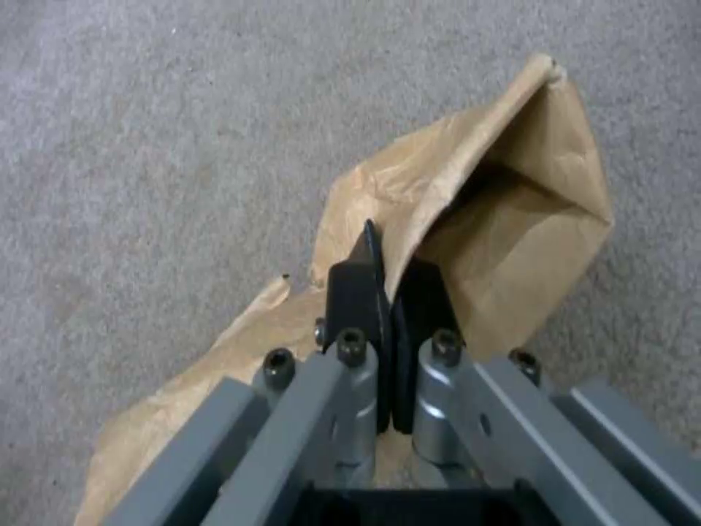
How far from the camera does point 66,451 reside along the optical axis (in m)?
0.188

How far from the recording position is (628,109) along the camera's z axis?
0.529ft

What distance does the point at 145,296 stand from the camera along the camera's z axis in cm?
20.5

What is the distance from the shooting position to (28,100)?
1.059 ft

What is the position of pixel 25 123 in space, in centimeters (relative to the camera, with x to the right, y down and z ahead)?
(-29.1, -9.3, 31.1)

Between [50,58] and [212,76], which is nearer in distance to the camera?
[212,76]

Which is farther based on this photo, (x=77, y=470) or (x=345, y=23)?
(x=345, y=23)

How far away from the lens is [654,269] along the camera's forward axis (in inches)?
5.40

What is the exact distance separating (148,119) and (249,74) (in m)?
0.083

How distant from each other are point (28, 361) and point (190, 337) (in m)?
0.118

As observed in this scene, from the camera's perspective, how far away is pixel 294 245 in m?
0.189

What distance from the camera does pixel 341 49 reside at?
230mm

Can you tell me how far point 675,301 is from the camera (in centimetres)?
13.2

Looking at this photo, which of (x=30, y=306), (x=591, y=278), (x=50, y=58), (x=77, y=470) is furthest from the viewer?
(x=50, y=58)

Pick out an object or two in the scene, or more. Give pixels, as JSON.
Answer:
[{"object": "paper bag", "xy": [511, 220]}]

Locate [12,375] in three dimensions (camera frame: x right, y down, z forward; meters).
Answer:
(-0.209, 0.053, 0.215)

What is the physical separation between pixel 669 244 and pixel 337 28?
0.665 feet

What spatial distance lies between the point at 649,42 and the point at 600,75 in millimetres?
26
